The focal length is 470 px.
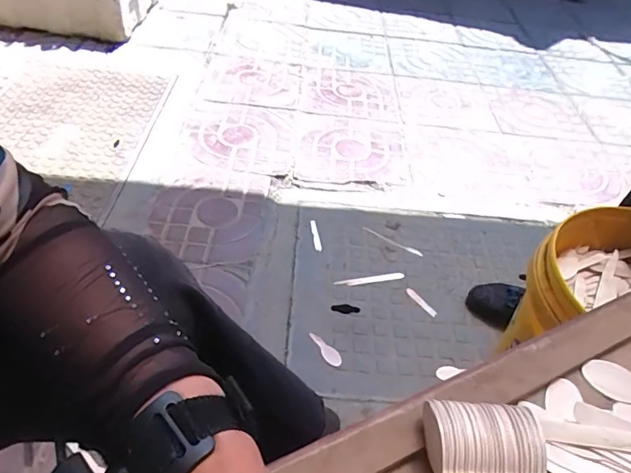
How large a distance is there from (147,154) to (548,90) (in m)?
1.381

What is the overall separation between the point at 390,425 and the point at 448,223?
0.904 m

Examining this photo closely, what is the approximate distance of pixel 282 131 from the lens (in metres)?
1.372

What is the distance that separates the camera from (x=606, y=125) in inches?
63.90

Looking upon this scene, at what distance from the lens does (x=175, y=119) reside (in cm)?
134.5

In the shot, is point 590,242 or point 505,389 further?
point 590,242

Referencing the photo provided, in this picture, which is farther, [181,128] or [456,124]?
[456,124]

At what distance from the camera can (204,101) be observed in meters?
1.373

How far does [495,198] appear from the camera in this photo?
1.252 meters

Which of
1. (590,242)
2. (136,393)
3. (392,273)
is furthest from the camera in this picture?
(392,273)

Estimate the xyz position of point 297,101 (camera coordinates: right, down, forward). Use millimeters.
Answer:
(-56, -425, 1488)

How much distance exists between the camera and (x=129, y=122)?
133.3cm

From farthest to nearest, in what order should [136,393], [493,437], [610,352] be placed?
[610,352] > [493,437] > [136,393]

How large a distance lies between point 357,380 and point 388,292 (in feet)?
0.758

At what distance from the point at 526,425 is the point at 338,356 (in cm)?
57.0

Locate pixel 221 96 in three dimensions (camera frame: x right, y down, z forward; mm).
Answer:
(-282, -417, 1409)

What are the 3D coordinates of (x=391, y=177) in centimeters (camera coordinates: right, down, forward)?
(20.4, -15.8, 127.2)

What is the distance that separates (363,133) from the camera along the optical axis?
140.8 cm

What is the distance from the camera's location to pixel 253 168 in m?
1.221

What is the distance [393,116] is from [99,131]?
2.821 feet

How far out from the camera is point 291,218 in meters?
1.151

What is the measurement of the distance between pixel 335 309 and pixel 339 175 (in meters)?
0.443

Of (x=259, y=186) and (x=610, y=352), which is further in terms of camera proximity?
(x=259, y=186)
